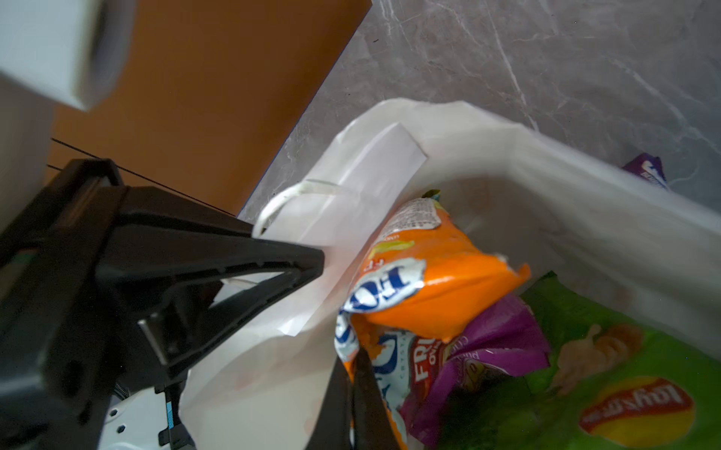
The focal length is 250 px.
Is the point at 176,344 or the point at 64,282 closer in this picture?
the point at 64,282

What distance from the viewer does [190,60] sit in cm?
42.0

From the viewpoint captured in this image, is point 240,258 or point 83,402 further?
point 240,258

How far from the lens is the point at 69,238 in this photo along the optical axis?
78mm

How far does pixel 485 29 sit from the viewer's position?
0.43 meters

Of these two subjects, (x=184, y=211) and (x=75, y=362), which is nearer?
(x=75, y=362)

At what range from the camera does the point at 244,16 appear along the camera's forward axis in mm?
447

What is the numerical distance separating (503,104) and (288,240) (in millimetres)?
405

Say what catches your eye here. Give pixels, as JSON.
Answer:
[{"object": "orange packet", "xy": [440, 287]}]

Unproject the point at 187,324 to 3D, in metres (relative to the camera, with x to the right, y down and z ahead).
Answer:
(-0.069, 0.042, 0.107)

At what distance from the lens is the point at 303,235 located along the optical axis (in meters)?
0.12

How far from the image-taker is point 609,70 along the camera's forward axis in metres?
0.33

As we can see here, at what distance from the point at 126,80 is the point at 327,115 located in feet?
1.06

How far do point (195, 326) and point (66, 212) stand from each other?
0.06m

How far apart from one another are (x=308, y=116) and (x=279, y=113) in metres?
0.07

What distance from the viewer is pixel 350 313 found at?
81 millimetres

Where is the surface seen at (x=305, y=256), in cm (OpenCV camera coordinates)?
(-2.1, 1.6, 11.6)

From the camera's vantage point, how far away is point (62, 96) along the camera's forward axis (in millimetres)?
53
